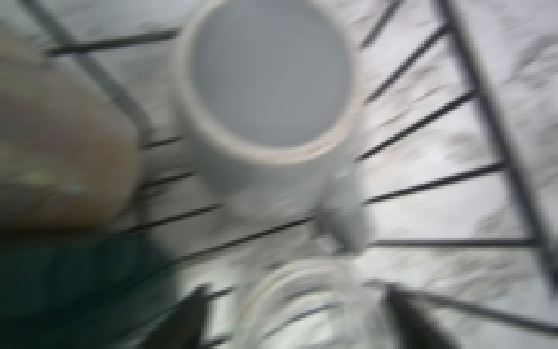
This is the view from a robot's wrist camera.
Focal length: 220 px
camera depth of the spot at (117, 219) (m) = 0.17
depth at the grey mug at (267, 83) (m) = 0.06
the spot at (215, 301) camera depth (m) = 0.16
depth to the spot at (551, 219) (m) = 0.19
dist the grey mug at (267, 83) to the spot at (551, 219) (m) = 0.30
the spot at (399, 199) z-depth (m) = 0.18
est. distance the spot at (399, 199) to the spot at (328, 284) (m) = 0.14
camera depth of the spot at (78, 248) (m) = 0.10
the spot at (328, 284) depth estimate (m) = 0.07
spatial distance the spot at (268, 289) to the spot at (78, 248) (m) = 0.08
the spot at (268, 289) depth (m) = 0.08
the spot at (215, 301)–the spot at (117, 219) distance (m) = 0.09
